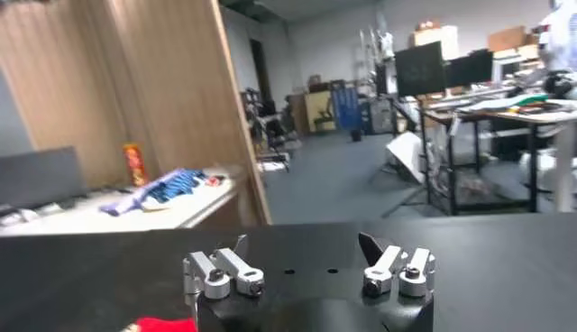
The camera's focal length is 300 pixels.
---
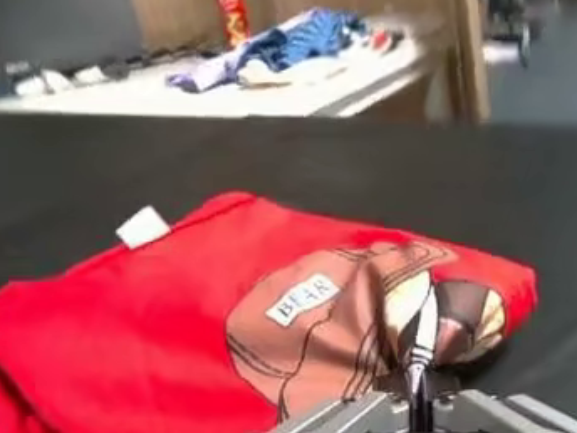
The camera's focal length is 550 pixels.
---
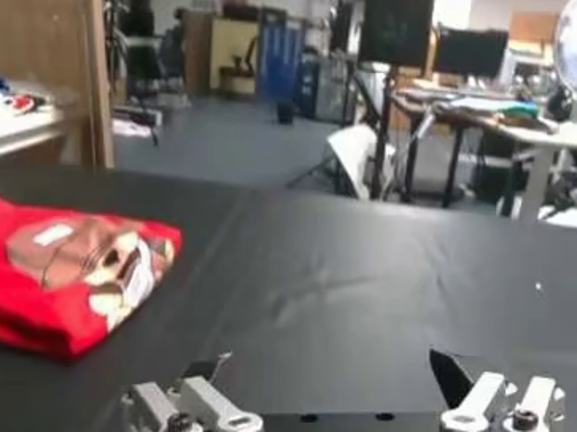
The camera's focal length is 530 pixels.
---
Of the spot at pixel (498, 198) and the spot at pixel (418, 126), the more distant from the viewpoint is the spot at pixel (498, 198).
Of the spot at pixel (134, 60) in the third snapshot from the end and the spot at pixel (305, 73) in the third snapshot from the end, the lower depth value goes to the spot at pixel (134, 60) in the third snapshot from the end.
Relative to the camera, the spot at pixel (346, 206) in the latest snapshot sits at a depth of 75 cm.
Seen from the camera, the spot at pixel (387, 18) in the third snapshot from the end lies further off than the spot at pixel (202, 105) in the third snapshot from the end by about 532 cm.
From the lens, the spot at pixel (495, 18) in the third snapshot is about 660 cm away.
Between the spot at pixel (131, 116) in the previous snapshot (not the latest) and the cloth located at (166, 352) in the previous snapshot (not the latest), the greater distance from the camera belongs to the spot at pixel (131, 116) in the previous snapshot (not the latest).
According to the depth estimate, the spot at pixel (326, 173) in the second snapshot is 52 cm from the camera.
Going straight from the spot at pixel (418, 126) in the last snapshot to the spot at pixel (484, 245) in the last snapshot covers 176 cm.
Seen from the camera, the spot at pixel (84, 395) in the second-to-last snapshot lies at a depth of 25 cm.
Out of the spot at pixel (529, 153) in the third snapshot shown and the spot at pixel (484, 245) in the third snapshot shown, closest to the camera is the spot at pixel (484, 245) in the third snapshot shown.
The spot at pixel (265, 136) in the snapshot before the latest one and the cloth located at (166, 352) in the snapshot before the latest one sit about 44 cm from each other.
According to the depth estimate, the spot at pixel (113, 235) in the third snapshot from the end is 82 cm from the camera.
